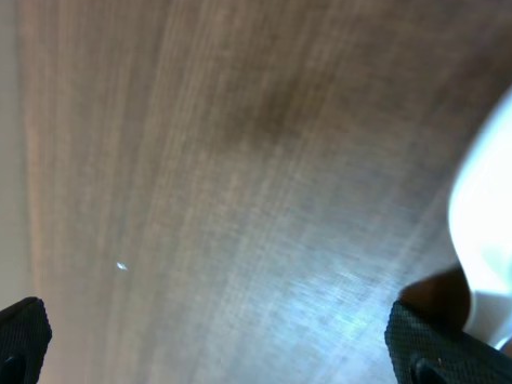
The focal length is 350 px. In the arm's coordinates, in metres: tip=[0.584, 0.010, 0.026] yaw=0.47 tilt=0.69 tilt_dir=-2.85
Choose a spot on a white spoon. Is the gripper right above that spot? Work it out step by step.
White spoon: pixel (508, 200)
Going straight down, the gripper lands at: (280, 266)
Offset right in the picture ≈ 0.054 m
Offset up in the picture ≈ 0.038 m
Picture right, in the arm's axes = (cos(yaw), sin(yaw)) = (cos(0.47), sin(0.47)) = (0.892, 0.453)
Picture up, in the arm's axes = (-sin(yaw), cos(yaw)) = (-0.453, 0.892)
Move = offset right × picture right + offset up × picture up = 0.054 × (0.892, 0.453) + 0.038 × (-0.453, 0.892) = (0.031, 0.058) m
Target = tip + move = (0.584, 0.010) + (0.031, 0.058) = (0.615, 0.068) m
Length of the move = √(0.031² + 0.058²) = 0.066 m
Lined up (within 0.02 m)? 0.066 ≥ 0.02, so no
